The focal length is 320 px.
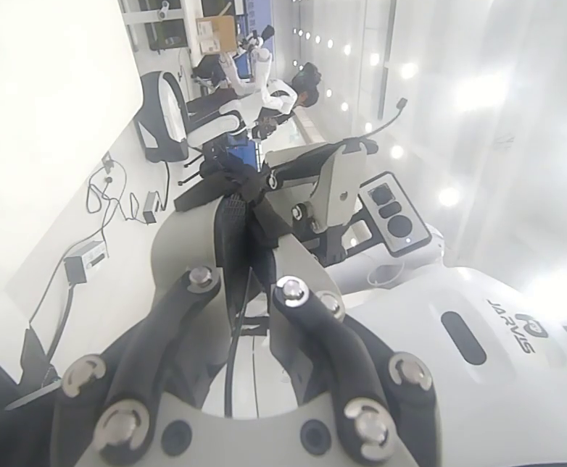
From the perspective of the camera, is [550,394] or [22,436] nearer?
[550,394]

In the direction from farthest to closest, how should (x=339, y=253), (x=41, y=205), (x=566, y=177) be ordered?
(x=566, y=177) → (x=41, y=205) → (x=339, y=253)

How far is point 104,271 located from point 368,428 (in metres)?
1.941

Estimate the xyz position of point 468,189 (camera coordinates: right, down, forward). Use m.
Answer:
(2.514, -0.641, 4.684)

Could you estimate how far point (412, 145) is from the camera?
17.668 ft

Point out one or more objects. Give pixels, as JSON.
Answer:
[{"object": "thin dark strand", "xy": [229, 388]}]

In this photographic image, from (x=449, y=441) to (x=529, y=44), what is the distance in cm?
467.7

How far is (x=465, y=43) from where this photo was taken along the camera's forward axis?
13.876 ft

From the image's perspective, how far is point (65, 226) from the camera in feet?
4.529

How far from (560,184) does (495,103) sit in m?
1.188

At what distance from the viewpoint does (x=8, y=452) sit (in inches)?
22.46

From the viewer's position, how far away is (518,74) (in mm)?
3784

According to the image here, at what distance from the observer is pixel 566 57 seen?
337.3cm

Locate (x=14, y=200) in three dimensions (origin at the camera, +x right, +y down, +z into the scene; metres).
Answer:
(-0.278, -0.034, 0.306)

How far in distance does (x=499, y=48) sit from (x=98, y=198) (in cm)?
462.0

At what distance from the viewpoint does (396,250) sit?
0.266m

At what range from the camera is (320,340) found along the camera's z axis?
0.083m

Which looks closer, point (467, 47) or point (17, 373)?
point (17, 373)
